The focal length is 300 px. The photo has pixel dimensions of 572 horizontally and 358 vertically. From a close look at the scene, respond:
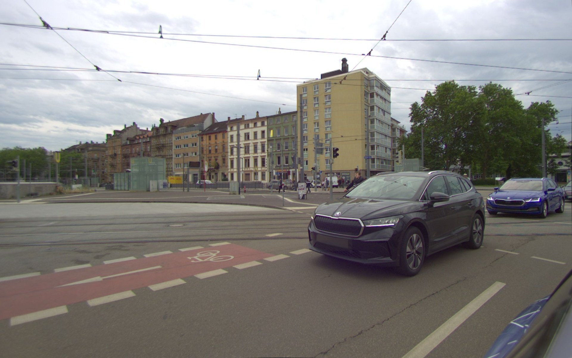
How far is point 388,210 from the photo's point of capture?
14.3ft

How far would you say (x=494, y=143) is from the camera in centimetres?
5815

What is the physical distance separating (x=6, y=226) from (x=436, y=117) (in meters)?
63.5

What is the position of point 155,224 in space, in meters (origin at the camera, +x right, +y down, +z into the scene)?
(-4.23, 1.57, 9.84)

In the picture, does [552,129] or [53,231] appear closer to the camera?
[53,231]

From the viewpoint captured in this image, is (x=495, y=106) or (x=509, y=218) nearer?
(x=509, y=218)

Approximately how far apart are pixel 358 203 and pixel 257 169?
7136cm

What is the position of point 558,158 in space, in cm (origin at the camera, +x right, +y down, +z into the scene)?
(5854, -352, 6267)

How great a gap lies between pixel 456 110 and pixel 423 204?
5807 centimetres

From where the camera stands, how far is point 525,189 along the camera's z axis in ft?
36.7

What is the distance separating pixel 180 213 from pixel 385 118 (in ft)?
208

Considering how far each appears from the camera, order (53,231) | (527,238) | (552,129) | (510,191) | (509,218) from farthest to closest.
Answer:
1. (552,129)
2. (510,191)
3. (509,218)
4. (53,231)
5. (527,238)

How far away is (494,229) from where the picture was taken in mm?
8143

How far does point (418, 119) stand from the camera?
6126 centimetres

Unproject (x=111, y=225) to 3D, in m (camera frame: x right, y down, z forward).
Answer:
(-5.56, 1.57, 9.61)

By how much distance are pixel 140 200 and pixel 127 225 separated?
15084mm

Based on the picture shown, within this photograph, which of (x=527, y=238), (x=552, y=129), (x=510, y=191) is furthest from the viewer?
(x=552, y=129)

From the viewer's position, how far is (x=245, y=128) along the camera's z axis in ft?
258

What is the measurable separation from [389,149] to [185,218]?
6531 centimetres

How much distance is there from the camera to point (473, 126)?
52.9 m

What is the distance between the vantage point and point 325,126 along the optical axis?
64552 mm

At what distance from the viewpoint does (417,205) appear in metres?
4.54

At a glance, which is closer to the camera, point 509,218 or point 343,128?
point 509,218
